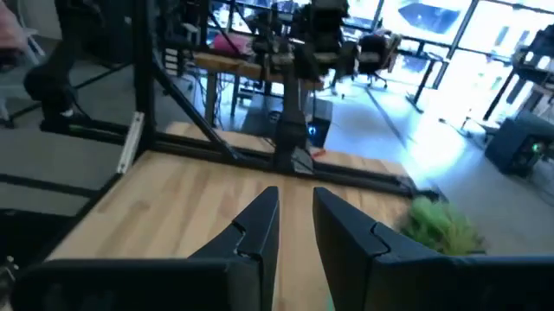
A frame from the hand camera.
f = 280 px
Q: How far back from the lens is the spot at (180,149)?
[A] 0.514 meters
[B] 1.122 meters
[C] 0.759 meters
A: [C] 0.759 meters
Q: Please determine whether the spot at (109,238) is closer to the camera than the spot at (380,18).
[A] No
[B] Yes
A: [B] Yes
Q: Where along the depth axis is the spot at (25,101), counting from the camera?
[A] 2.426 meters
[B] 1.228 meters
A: [A] 2.426 meters
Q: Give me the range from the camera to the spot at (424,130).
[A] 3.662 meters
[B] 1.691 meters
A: [A] 3.662 meters
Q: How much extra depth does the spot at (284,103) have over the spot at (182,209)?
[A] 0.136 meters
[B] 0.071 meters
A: [A] 0.136 meters
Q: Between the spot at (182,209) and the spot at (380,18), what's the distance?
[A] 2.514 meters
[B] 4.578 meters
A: [B] 4.578 meters
